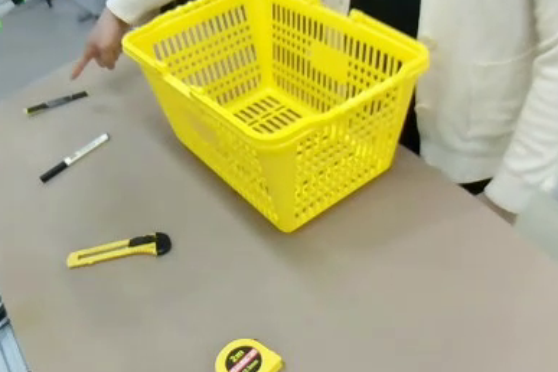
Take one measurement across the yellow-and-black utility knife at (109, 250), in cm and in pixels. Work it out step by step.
True size ≈ 14.3 cm
Endpoints: (68, 256), (170, 242)
Size in pixels = sqrt((170 - 68)^2 + (256 - 242)^2) = 103 px
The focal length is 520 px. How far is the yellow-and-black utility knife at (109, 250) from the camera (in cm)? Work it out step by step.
Distance from the camera = focal length * true size / size in pixels = 520 * 14.3 / 103 = 72.2 cm
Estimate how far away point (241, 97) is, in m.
0.83
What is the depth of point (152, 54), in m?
0.71
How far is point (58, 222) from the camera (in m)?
0.76
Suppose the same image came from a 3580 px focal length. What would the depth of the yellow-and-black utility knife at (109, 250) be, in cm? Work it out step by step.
Distance from the camera = focal length * true size / size in pixels = 3580 * 14.3 / 103 = 497.0 cm
